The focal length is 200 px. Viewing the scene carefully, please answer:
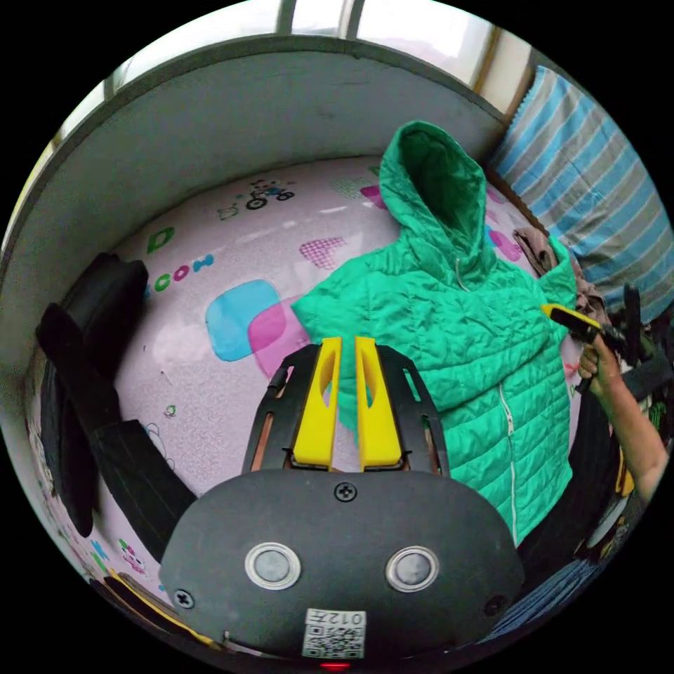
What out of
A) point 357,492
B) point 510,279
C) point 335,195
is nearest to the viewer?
point 357,492

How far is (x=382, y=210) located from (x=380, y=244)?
0.128 meters

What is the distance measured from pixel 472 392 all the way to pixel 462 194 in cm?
40.3

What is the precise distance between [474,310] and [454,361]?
0.333ft

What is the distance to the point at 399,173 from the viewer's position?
26.7 cm

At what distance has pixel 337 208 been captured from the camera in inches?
14.81

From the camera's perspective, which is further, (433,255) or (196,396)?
(433,255)

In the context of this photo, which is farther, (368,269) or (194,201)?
(194,201)

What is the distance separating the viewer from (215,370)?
0.244 metres

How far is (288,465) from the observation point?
61mm

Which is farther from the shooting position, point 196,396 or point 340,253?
point 340,253

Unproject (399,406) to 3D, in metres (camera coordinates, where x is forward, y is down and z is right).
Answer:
(0.079, 0.027, 0.025)

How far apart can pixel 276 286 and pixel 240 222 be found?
21.1 centimetres

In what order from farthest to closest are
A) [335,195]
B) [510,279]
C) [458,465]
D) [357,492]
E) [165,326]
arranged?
[335,195] > [510,279] > [165,326] > [458,465] > [357,492]

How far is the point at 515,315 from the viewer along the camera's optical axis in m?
0.285

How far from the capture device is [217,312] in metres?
0.272

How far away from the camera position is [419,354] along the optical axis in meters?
0.234

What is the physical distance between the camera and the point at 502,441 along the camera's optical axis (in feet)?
0.724

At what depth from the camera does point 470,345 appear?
25.4 centimetres

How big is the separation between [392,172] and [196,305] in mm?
432

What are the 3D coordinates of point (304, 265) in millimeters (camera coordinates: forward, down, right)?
(313, -131, -61)

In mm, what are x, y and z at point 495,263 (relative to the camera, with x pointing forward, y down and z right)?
(328, -174, 336)

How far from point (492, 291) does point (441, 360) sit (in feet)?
0.699
